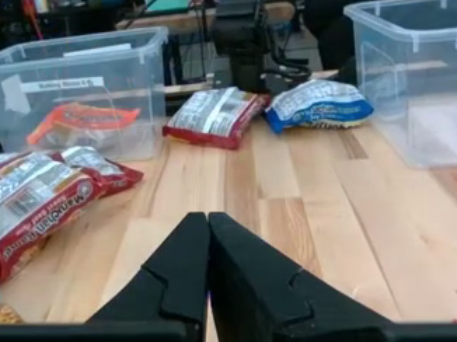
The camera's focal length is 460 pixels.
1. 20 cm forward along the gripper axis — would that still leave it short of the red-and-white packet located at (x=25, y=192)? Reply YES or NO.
YES
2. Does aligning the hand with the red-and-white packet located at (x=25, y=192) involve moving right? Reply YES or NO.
NO
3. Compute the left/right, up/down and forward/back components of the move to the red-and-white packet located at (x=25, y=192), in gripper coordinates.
left by 14.5 cm, down by 13.2 cm, forward by 30.6 cm
